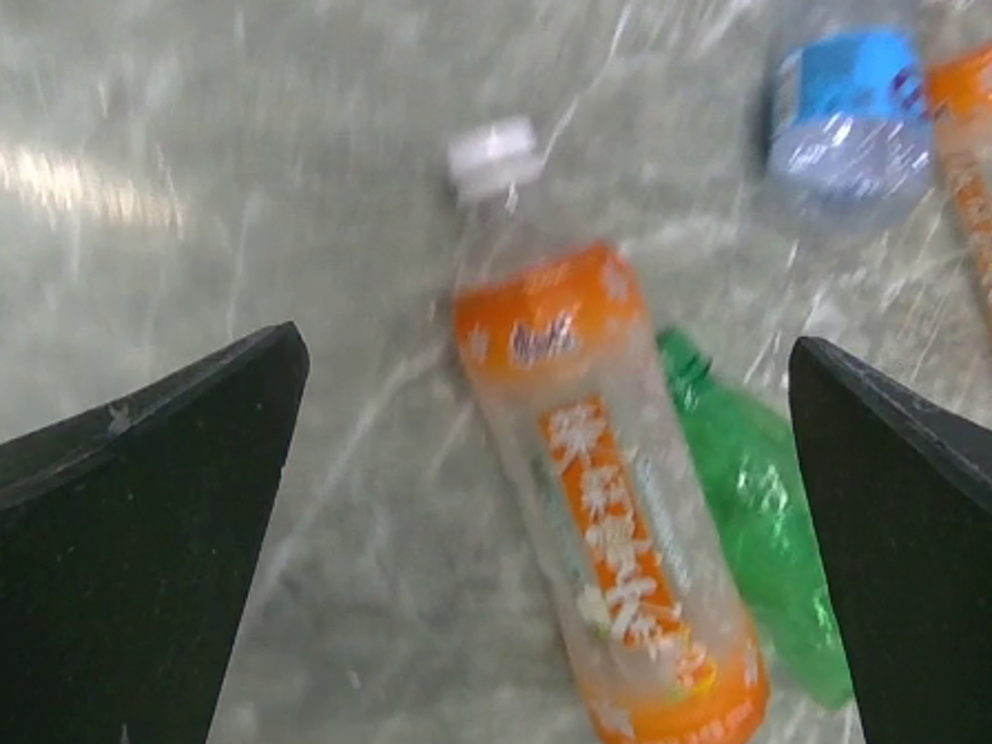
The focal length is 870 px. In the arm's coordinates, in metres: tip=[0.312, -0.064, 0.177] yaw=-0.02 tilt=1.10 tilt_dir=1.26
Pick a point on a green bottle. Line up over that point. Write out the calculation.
Green bottle: at (740, 439)
Where the gripper would land: (322, 354)
Error right in the picture ≈ 0.146 m
Error up in the picture ≈ -0.029 m
Picture right, in the arm's axes = (cos(yaw), sin(yaw)) = (cos(-0.02), sin(-0.02)) = (1.000, -0.020)
Picture up, in the arm's axes = (-sin(yaw), cos(yaw)) = (0.020, 1.000)
Move = error right · picture right + error up · picture up = 0.146 · (1.000, -0.020) + (-0.029) · (0.020, 1.000) = (0.145, -0.032) m
Goal = tip + move = (0.312, -0.064) + (0.145, -0.032) = (0.457, -0.096) m
Distance to move = √(0.145² + (-0.032)²) = 0.148 m
Lined up already (within 0.02 m)? 0.148 ≥ 0.02, so no
